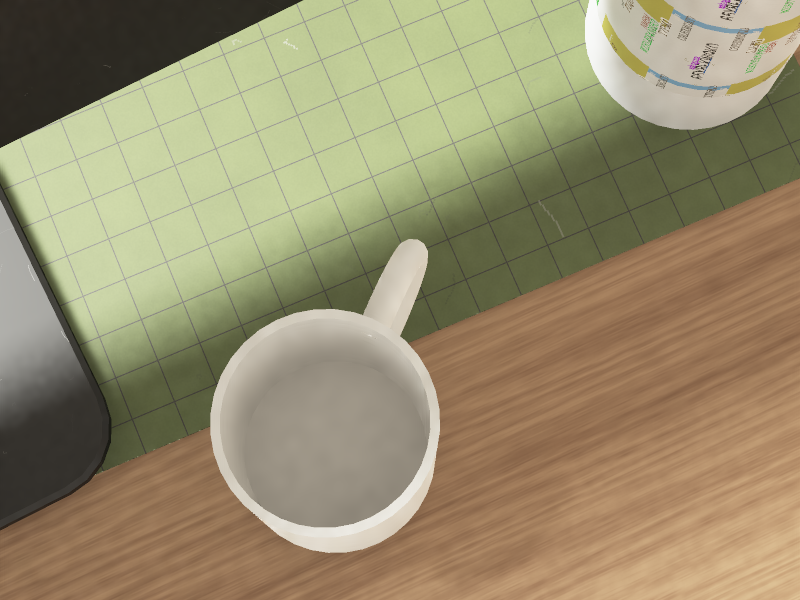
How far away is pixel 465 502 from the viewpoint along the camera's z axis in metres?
0.642

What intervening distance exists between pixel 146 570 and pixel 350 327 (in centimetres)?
13.1

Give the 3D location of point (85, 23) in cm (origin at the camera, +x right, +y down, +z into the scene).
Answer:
(-8.3, -7.3, 47.6)

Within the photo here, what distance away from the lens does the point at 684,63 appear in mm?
597

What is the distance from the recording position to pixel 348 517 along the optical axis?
2.086 feet

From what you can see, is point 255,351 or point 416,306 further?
point 416,306

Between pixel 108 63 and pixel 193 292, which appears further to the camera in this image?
pixel 193 292

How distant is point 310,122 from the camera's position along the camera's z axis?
668 millimetres

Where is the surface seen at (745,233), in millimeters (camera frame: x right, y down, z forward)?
(127, -24, 660)

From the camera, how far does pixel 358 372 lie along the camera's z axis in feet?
2.118

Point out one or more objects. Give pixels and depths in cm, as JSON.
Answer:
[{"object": "mug", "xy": [332, 418], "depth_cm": 64.2}]

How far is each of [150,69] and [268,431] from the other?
0.163 meters

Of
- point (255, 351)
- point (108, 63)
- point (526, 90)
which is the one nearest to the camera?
point (108, 63)

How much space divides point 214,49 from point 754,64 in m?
0.203

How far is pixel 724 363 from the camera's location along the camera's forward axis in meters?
0.651

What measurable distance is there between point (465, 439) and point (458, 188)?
93mm

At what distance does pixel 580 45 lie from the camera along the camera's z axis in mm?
673

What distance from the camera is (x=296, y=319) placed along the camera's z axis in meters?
0.562
